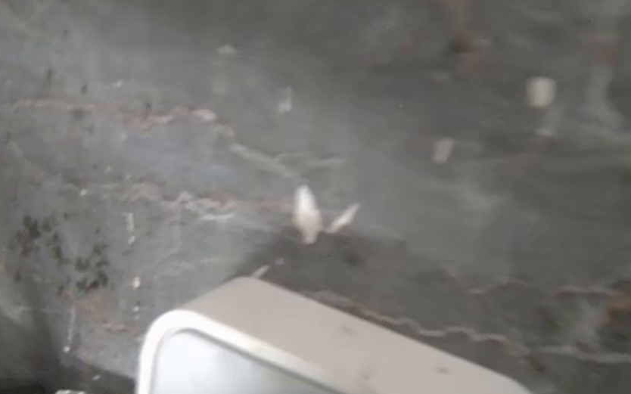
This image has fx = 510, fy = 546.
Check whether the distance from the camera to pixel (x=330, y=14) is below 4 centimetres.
no
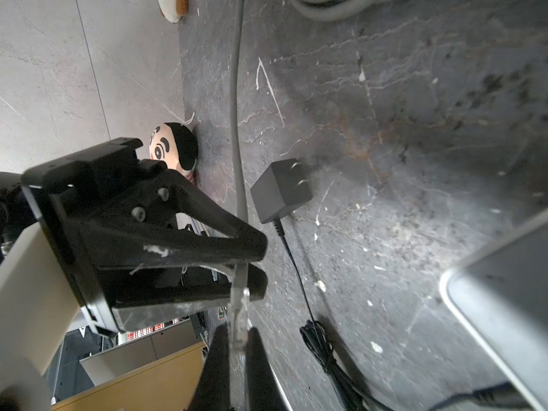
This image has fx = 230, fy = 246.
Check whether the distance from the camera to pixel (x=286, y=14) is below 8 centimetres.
no
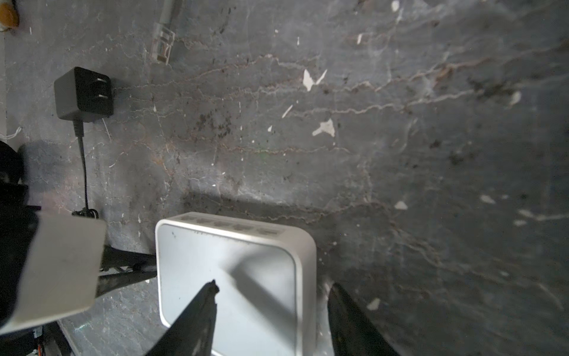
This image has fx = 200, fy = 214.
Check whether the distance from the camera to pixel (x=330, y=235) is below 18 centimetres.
yes
